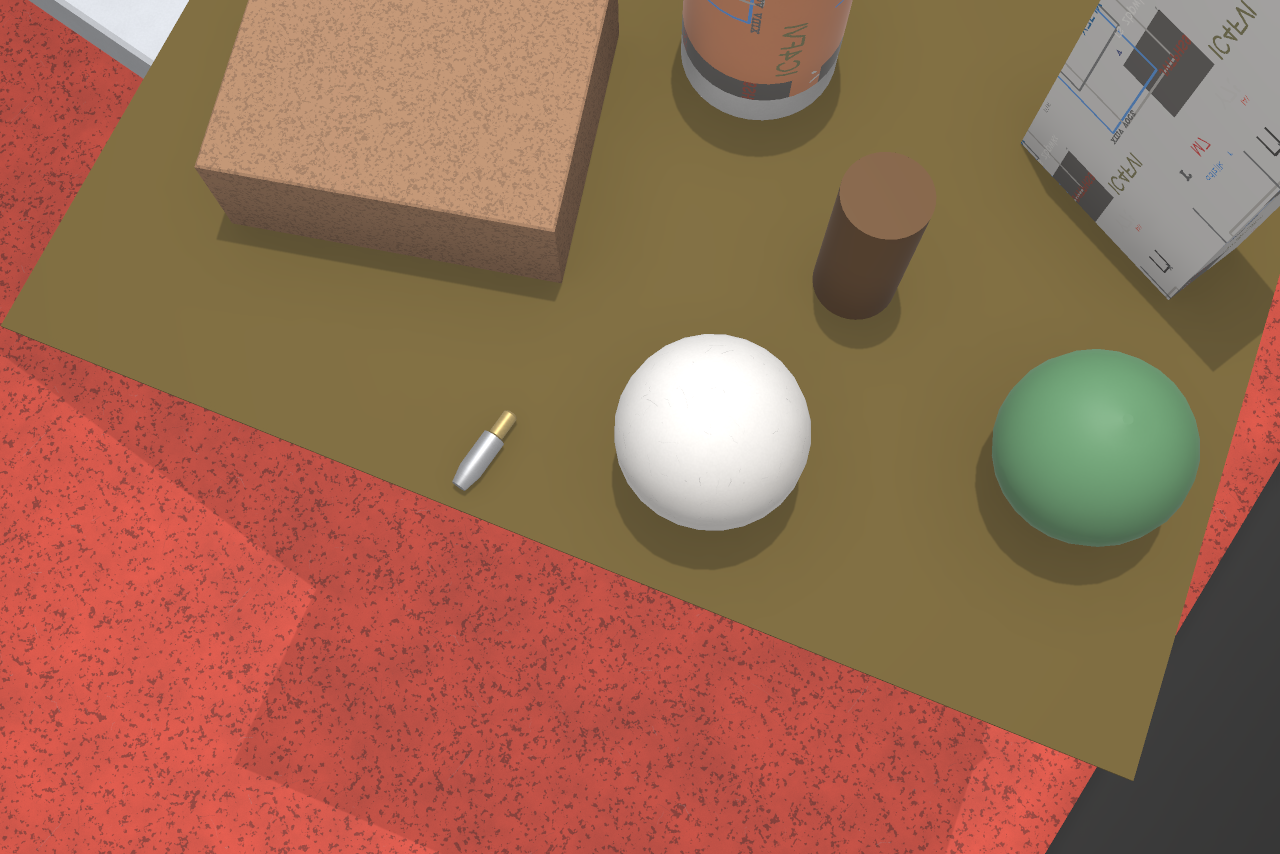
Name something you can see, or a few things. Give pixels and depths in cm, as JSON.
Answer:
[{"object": "plug", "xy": [483, 452], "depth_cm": 47.6}]

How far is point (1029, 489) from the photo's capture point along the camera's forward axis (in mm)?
435

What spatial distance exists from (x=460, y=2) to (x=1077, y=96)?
0.224 metres

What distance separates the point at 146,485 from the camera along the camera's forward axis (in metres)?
1.300

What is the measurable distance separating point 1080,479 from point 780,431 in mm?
96

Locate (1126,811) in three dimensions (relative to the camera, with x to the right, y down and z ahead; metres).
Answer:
(0.391, 0.309, 1.070)

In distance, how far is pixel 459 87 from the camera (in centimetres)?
47.4

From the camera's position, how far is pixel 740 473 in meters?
0.422

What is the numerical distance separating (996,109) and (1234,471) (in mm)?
912

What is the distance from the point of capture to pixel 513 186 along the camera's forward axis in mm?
463

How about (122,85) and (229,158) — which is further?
(122,85)

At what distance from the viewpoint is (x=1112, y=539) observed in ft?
1.430

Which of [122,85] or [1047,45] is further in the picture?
[122,85]

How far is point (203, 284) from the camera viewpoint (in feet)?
1.652

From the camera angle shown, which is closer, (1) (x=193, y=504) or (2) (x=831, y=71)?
(2) (x=831, y=71)

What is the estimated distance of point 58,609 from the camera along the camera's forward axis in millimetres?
1265

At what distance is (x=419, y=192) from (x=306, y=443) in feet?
0.332

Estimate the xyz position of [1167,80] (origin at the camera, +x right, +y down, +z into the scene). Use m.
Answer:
(0.169, -0.111, 0.426)
